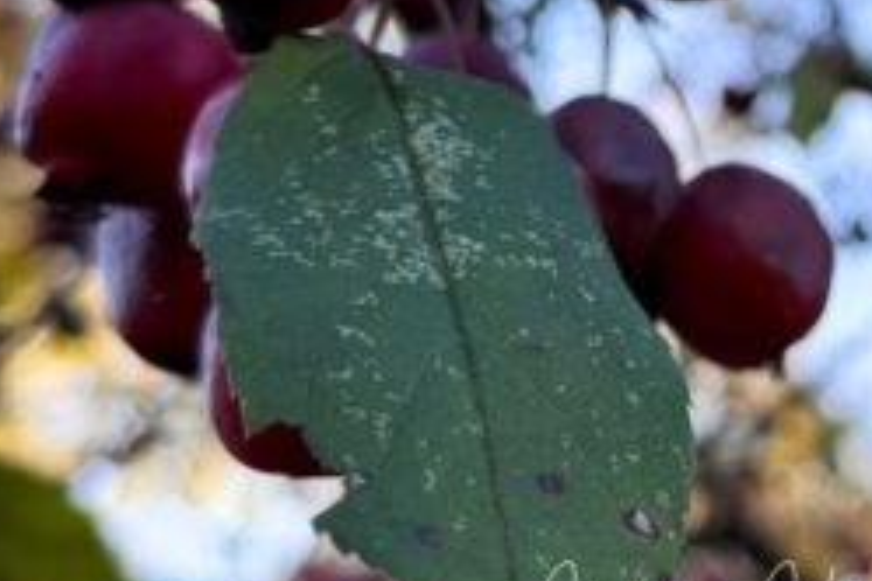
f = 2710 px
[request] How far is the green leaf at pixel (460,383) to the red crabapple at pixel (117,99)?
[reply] 0.04 m
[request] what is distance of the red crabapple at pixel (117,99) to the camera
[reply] 0.22 m
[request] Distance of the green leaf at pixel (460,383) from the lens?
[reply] 0.19 m
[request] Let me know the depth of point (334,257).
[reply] 0.19 m
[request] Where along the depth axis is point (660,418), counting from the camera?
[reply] 0.20 m
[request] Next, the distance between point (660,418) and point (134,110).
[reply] 0.05 m
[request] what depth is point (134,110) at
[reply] 0.22 m
